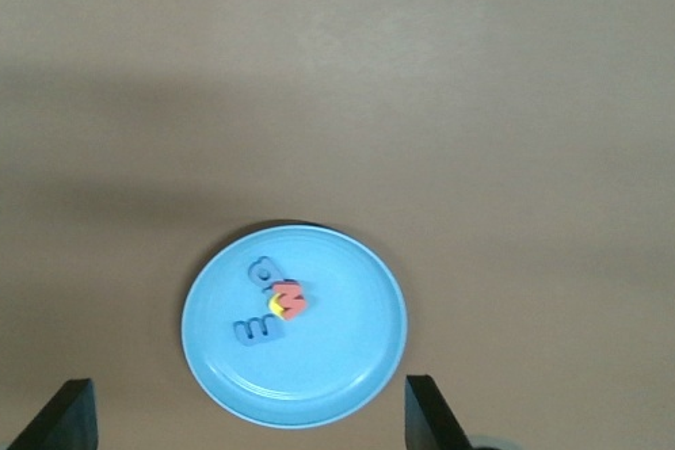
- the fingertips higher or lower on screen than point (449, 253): lower
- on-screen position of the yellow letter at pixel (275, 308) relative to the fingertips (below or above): above
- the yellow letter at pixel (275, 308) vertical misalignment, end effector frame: down: 3 in
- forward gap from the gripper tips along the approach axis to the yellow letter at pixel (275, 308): 12 in
